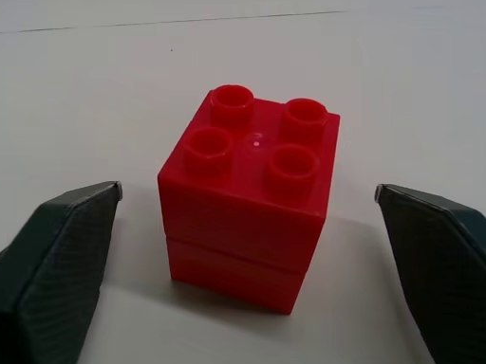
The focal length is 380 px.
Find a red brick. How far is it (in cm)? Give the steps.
Pixel: (250, 202)
Edge pixels: (172, 151), (329, 195)
Span in the image = sqrt((329 - 172)^2 + (195 - 151)^2) = 163 px
True span ≈ 3.2 cm
Depth = focal length * true span / span in the image = 380 * 3.2 / 163 = 7.5 cm
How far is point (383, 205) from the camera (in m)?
0.09
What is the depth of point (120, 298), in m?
0.09
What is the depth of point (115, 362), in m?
0.08
